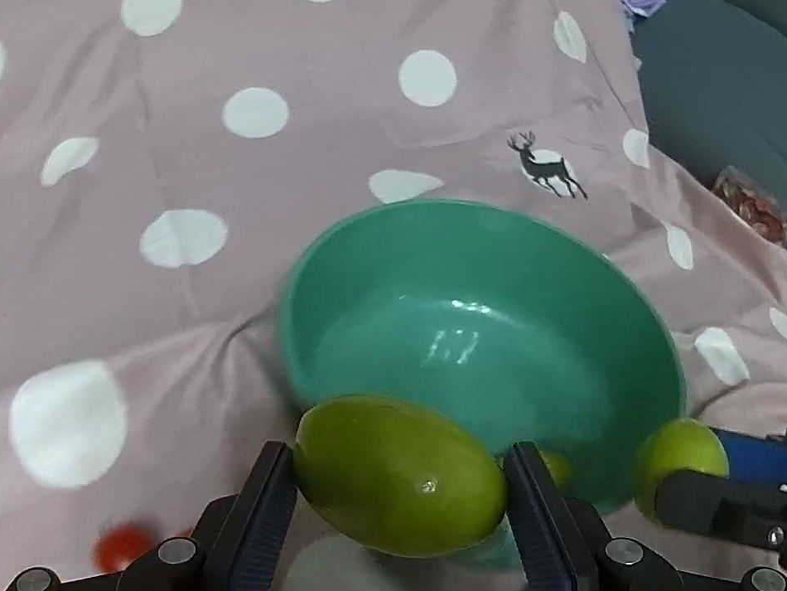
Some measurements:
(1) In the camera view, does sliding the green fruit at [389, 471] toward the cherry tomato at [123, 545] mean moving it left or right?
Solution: left
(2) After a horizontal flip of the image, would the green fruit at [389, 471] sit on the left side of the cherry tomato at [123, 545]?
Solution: yes
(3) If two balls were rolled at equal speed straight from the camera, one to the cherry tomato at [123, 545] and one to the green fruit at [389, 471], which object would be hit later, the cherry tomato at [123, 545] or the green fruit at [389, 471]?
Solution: the cherry tomato
